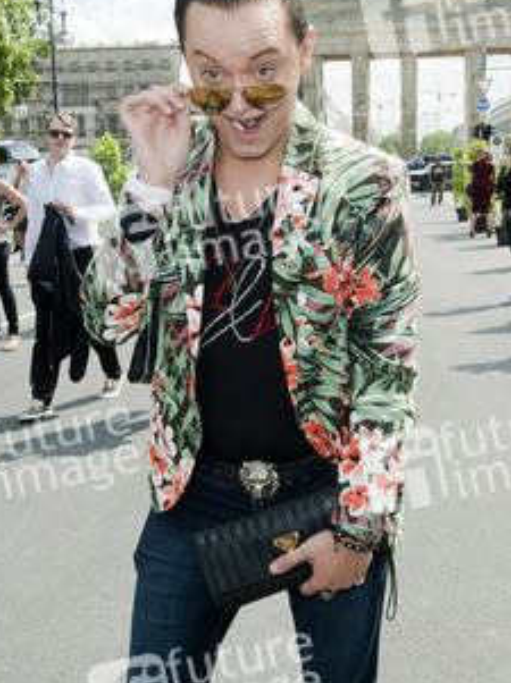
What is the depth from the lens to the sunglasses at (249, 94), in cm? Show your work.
Edge pixels: (191, 100), (286, 95)
Real size parallel to the image plane ≈ 12.5 cm
Apparent size = √((286 − 191)² + (100 − 95)²) = 95 px
Focal length ≈ 960 px
Distance from the camera = focal length × real size / apparent size = 960 × 12.5 / 95 = 126.3 cm
